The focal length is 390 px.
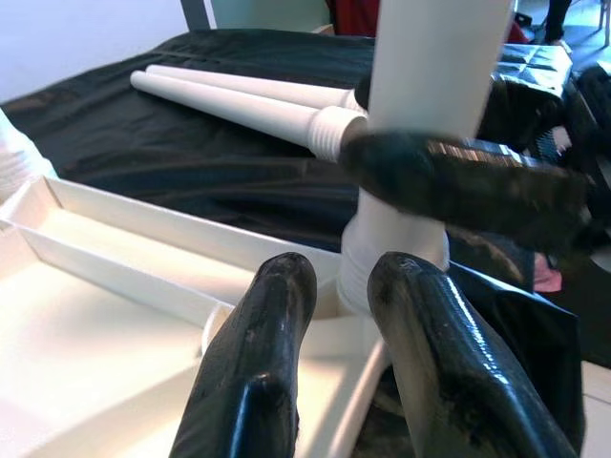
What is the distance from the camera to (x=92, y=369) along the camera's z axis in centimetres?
19.5

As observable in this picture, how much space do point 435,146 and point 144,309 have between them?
186 millimetres

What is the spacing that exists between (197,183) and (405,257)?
272 mm

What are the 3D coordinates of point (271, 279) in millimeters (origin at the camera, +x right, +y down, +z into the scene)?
(-8, 11, 84)

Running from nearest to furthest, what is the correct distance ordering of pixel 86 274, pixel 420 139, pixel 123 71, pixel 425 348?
pixel 425 348
pixel 420 139
pixel 86 274
pixel 123 71

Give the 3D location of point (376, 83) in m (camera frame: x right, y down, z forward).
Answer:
(0.021, -0.045, 0.121)

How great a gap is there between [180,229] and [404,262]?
18.7cm

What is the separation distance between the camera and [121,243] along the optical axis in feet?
0.872

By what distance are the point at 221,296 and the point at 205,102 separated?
26.7cm

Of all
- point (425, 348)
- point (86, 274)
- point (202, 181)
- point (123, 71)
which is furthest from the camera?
point (123, 71)

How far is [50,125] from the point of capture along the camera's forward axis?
470 millimetres

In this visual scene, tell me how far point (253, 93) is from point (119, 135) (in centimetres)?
15.9

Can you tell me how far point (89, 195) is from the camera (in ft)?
0.905

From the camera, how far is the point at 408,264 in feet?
0.286

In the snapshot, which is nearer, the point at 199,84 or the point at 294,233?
the point at 294,233

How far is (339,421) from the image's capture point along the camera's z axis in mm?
160

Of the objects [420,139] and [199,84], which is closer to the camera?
[420,139]

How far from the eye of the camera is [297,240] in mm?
265

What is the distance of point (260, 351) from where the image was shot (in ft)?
0.204

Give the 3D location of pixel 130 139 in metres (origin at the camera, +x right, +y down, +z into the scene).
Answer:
(-0.196, -0.095, 0.424)

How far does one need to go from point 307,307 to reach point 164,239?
7.58 inches

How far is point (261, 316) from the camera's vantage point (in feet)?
0.228

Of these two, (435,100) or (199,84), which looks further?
(199,84)
